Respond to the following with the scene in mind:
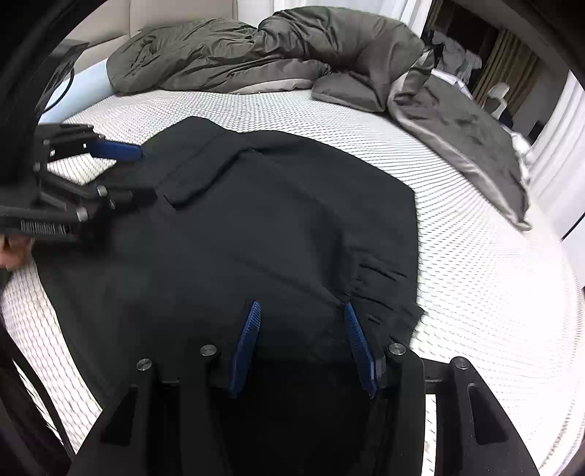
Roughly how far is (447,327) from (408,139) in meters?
0.383

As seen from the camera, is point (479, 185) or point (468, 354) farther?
point (479, 185)

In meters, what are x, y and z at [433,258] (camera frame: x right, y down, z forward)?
(0.127, 0.007, 0.191)

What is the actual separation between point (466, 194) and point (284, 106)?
0.373 metres

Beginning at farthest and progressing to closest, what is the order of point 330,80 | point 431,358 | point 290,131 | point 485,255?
1. point 330,80
2. point 290,131
3. point 485,255
4. point 431,358

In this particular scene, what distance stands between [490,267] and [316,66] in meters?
0.595

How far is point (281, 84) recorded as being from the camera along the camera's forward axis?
16.81 inches

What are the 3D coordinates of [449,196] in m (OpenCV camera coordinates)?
(0.222, -0.082, 0.277)

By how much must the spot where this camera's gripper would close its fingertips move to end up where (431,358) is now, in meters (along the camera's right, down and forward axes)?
(0.094, 0.041, 0.002)

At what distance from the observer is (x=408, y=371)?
6.4 cm

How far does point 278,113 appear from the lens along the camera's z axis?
0.348 meters

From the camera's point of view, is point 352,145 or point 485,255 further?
point 352,145

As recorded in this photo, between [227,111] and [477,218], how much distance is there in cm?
45.9

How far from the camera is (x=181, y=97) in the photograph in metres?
0.378

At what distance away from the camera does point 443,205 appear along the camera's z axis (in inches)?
10.06

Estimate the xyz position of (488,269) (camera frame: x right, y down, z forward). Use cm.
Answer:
(22.6, 2.2, 20.2)

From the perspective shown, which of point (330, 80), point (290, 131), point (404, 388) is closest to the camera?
point (404, 388)

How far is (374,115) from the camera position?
17.03 inches

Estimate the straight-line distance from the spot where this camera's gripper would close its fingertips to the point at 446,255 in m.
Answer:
0.166

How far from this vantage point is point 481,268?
7.84 inches

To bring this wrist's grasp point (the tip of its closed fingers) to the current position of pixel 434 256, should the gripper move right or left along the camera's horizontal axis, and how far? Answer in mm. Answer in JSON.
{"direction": "right", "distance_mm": 129}

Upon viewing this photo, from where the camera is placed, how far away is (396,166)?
0.286 metres

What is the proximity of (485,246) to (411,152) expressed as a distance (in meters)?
0.206

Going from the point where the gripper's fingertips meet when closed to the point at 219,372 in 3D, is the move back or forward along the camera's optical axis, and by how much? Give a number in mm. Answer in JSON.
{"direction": "back", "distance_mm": 64}

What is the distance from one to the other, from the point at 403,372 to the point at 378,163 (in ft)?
0.921

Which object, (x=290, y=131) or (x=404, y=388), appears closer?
(x=404, y=388)

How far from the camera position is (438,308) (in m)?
0.158
